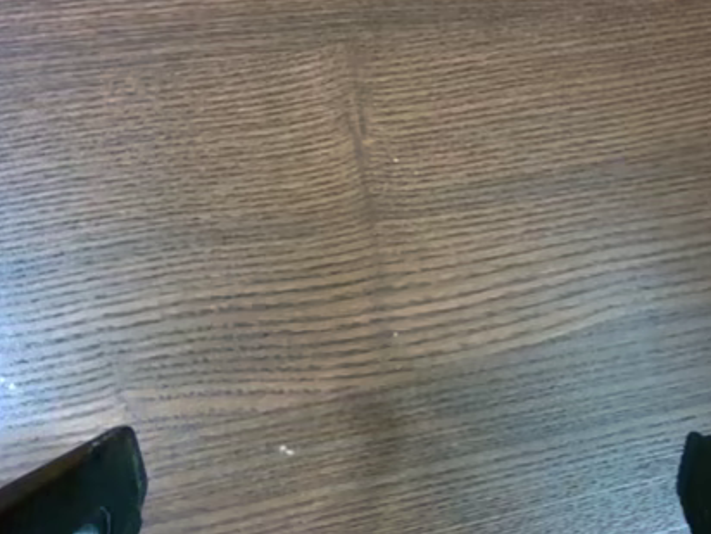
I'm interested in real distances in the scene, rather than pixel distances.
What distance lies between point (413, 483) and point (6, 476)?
0.358ft

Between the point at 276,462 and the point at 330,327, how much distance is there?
0.040m

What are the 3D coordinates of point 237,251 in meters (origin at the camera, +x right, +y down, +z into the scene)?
(-0.034, -0.005, 0.168)

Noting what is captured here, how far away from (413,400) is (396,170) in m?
0.069

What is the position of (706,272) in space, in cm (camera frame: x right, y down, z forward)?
(11.7, 0.2, 17.3)

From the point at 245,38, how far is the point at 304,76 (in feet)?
0.068

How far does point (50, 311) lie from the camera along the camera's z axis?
165mm

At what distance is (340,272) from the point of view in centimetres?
16.9

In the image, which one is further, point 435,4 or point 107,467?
point 435,4

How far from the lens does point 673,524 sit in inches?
6.54

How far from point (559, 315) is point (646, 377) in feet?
0.115

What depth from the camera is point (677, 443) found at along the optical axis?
0.168 meters

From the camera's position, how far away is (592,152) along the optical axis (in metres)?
0.175

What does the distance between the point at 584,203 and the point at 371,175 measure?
0.069m

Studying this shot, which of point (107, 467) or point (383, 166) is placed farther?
point (383, 166)

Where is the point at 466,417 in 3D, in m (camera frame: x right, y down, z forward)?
(0.034, 0.045, 0.167)

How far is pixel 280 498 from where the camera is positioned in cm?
16.3

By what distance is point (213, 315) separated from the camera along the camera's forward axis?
166 mm

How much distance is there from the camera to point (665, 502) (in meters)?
0.167

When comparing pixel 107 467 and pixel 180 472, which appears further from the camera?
pixel 180 472

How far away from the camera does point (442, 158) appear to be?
0.566 ft
